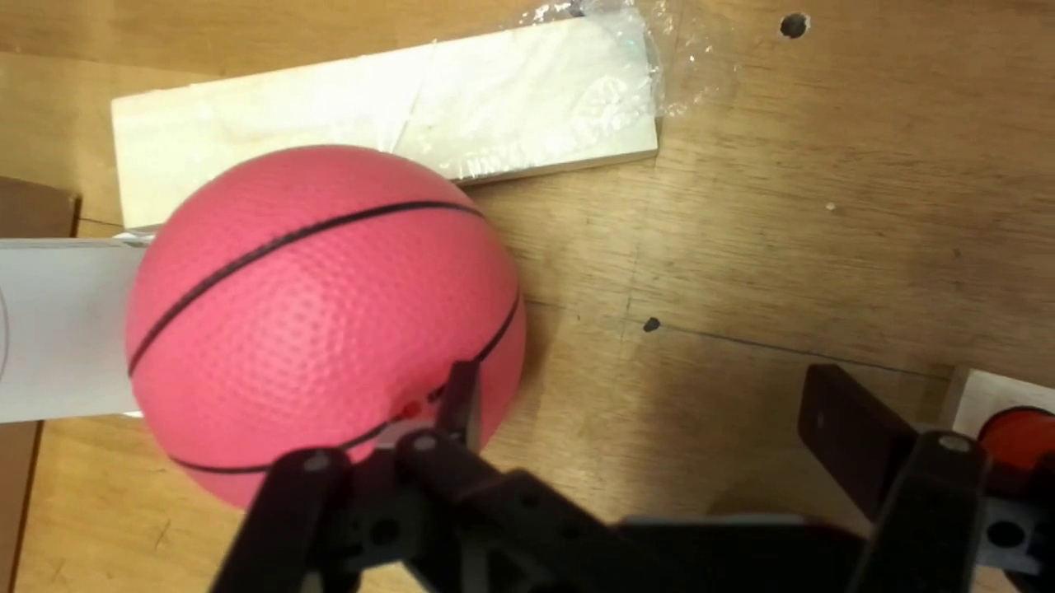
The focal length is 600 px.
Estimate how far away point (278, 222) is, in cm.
15.1
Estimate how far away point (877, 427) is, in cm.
12.7
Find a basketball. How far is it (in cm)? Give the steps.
Pixel: (327, 285)
Edges: (129, 366), (511, 259)
Size in pixels = sqrt((511 - 129)**2 + (366 - 259)**2) = 397 px
Physical size ~ 10.8 cm
Distance from the camera = focal length * physical size / size in pixels = 600 * 10.8 / 397 = 16.3 cm
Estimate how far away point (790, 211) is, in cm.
22.2
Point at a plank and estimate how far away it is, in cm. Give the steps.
Pixel: (518, 101)
Edges: (118, 169), (651, 81)
Size in pixels = sqrt((651 - 118)**2 + (169 - 81)**2) = 540 px
Physical size ~ 21.3 cm
Distance from the camera = focal length * physical size / size in pixels = 600 * 21.3 / 540 = 23.7 cm
